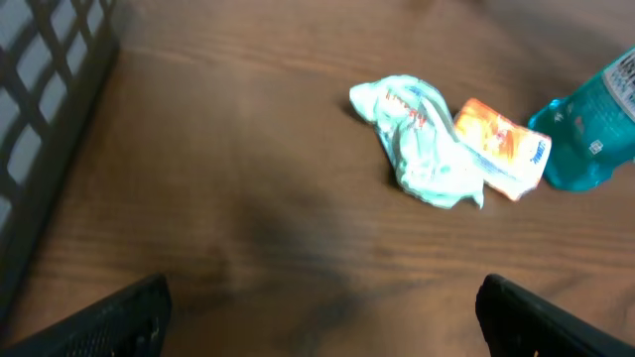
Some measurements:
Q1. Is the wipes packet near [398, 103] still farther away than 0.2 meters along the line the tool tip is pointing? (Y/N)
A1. N

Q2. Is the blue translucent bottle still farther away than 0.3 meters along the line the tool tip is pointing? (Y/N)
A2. N

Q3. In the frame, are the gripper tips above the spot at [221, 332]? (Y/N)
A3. Y.

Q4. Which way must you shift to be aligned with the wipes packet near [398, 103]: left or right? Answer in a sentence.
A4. The wipes packet near [398, 103] lies to the gripper's right.

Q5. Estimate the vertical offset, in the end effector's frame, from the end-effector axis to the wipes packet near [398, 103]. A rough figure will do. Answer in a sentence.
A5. Aligning the fingers with the wipes packet near [398, 103], as seen in the wrist camera, takes a vertical move of 0.02 meters up.

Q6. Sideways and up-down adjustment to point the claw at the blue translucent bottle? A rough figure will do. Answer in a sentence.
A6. For a straight-on approach to the blue translucent bottle, shift the end effector 0.20 meters to the right and 0.01 meters up.

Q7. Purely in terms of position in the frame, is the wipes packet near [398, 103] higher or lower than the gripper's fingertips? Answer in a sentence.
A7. In the frame, the wipes packet near [398, 103] appears higher than the gripper's fingertips.

